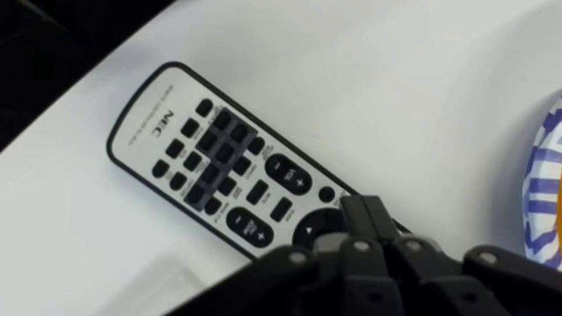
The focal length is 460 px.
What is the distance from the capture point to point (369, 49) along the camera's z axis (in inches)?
8.46

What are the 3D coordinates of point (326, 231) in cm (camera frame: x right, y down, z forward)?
(1.9, 3.2, 19.4)

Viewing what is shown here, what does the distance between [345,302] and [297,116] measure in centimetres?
12.8

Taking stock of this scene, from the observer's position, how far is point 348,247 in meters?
0.13

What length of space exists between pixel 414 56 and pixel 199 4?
10.2 cm

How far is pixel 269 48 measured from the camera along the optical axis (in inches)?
8.32

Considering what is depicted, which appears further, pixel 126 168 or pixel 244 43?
pixel 244 43

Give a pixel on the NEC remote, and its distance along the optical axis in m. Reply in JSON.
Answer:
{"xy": [233, 165], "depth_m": 0.190}

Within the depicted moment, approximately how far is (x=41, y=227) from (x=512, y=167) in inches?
8.75

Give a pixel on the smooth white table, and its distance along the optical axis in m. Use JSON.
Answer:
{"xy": [421, 75], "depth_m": 0.217}

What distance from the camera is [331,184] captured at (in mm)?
194

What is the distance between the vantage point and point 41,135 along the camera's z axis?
204mm

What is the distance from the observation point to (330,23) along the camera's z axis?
213 millimetres

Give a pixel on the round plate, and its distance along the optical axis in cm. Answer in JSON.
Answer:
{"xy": [543, 195], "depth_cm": 18.5}

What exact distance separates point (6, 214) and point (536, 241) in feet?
0.75

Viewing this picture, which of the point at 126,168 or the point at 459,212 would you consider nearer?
the point at 126,168

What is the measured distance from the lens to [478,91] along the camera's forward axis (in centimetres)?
21.9

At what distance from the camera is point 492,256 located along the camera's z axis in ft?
0.39

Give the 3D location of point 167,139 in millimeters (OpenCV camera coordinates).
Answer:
(-47, -7, 187)
